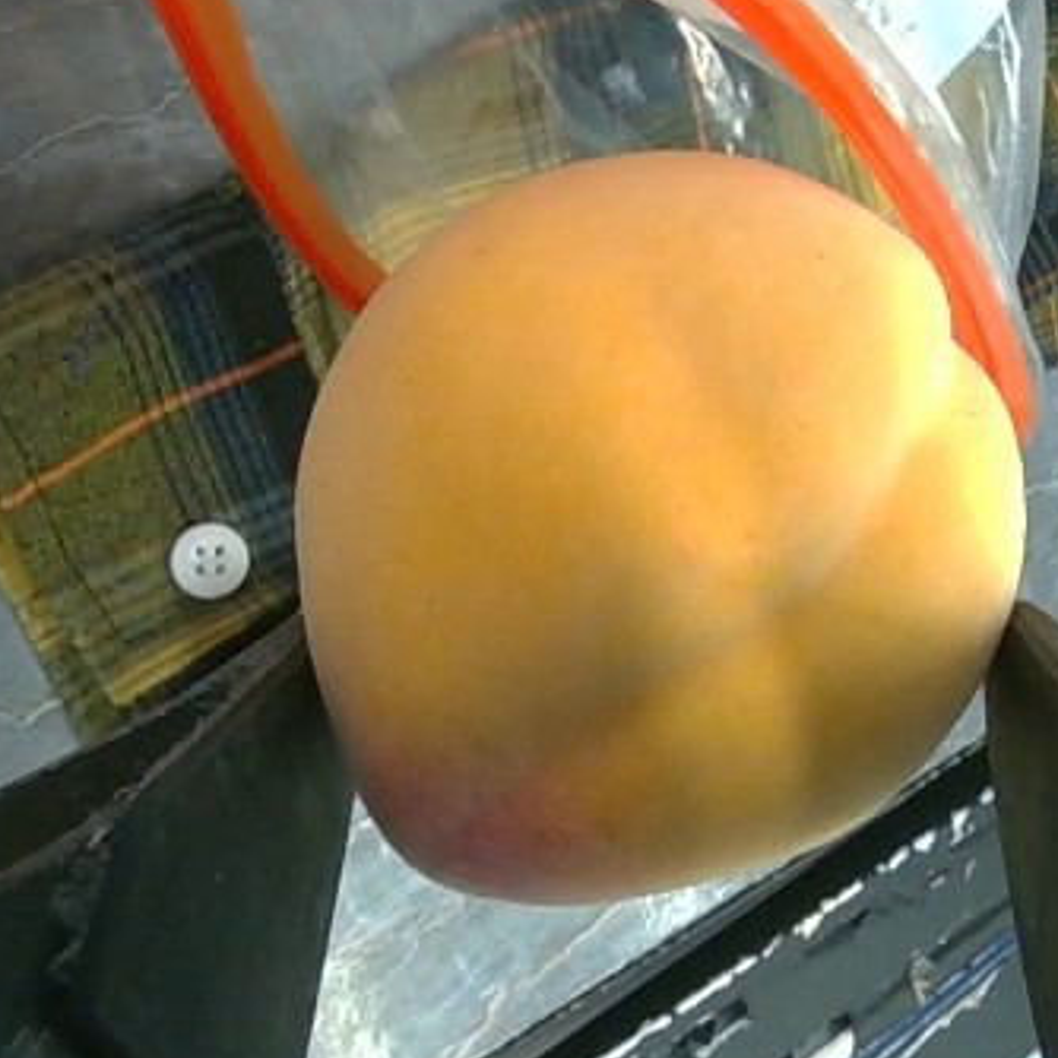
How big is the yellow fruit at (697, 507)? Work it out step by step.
Physical size ≈ 7.3 cm
Edge pixels: (304, 606), (1010, 429)
Apparent size = √((1010 − 304)² + (606 − 429)²) = 728 px
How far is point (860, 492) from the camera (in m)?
0.12
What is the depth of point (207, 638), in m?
0.21
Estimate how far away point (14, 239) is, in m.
0.19
